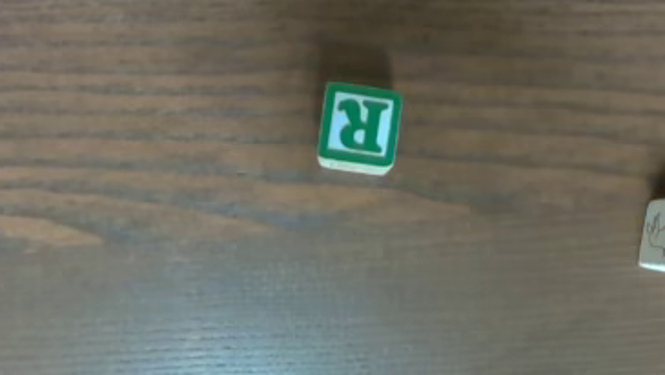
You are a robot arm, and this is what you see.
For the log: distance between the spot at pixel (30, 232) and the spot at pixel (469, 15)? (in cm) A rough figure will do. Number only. 21
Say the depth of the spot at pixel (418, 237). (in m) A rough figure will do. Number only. 0.26
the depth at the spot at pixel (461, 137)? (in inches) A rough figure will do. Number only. 10
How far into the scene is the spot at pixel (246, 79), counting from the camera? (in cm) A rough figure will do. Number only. 26
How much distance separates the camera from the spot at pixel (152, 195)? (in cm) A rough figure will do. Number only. 26
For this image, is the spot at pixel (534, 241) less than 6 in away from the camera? Nope.
